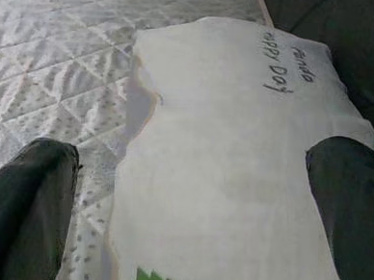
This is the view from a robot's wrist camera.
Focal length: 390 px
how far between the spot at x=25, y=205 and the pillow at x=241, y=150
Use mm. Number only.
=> 303
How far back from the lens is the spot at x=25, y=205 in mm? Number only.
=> 68
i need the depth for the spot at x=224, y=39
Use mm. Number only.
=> 517
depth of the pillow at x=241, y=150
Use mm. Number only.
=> 361
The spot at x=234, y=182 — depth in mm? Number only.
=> 337
